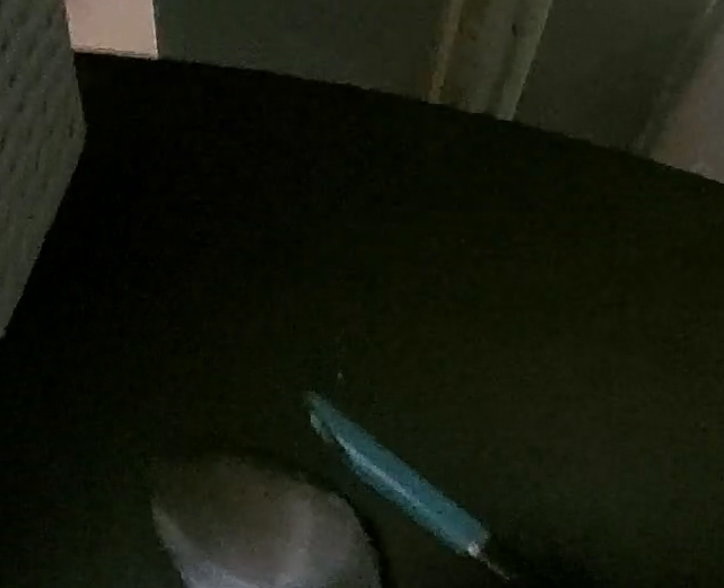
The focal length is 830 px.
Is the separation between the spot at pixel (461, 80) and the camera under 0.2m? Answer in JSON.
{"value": false}
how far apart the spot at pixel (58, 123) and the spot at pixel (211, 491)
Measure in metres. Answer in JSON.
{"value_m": 0.101}
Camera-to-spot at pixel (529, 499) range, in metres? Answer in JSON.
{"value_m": 0.187}
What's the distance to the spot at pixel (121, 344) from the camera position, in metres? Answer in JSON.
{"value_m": 0.195}
